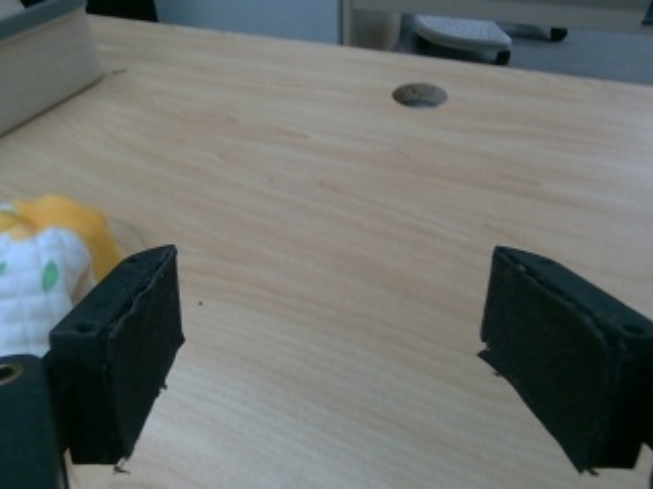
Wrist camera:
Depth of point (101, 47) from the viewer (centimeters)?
53.9 cm

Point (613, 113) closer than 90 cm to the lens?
Yes

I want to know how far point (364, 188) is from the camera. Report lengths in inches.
12.5 in

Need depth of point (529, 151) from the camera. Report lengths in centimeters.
34.4 cm

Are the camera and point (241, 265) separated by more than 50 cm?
No

